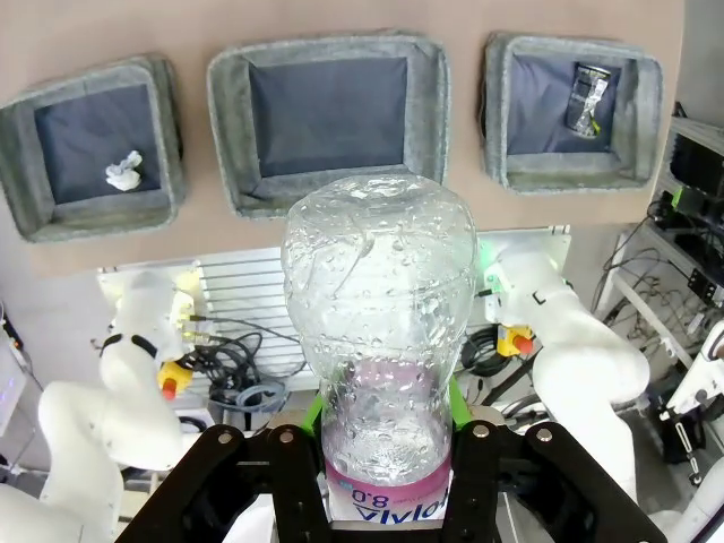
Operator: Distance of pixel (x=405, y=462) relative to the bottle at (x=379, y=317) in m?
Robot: Around 0.044 meters
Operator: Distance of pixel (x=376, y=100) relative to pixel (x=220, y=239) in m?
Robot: Around 0.314 meters
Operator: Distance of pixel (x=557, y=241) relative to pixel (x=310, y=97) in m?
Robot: Around 0.651 meters
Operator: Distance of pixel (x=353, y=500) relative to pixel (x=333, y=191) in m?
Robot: Around 0.093 meters
